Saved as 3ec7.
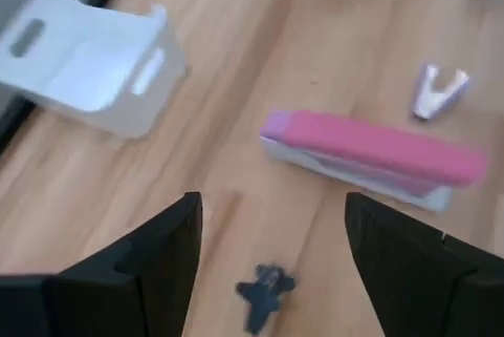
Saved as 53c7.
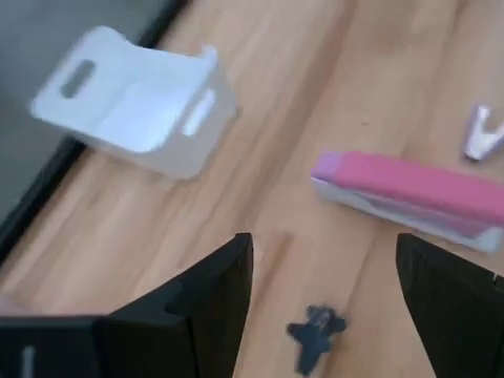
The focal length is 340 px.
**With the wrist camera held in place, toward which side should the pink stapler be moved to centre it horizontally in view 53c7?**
Left

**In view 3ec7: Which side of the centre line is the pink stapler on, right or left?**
Right

